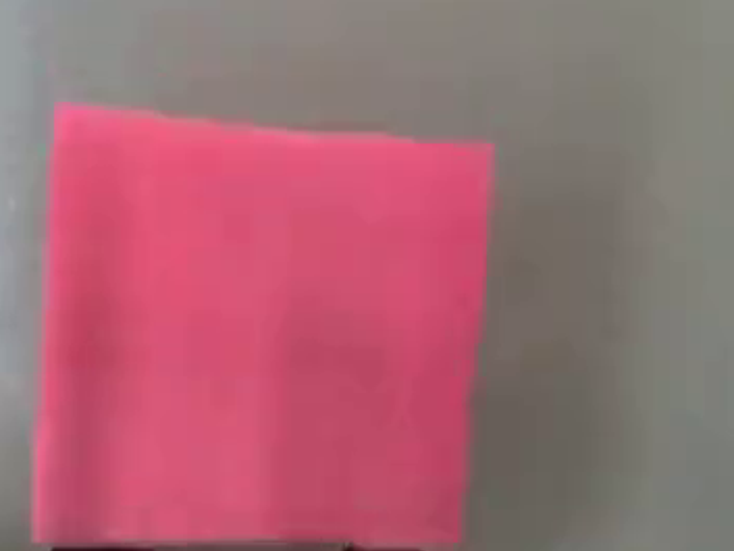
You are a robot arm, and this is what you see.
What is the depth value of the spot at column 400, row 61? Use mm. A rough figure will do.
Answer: 172
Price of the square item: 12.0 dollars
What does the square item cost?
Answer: It costs 12.0 dollars.
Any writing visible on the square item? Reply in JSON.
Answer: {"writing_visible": false}
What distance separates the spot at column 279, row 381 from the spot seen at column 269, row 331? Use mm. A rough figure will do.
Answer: 7
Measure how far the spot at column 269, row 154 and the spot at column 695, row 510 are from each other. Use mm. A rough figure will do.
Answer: 143
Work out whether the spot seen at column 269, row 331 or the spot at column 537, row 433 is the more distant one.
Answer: spot at column 537, row 433
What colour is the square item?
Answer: The square item is bright pink.
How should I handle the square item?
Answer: Grip it gently by its edges, as it may be soft or thin.
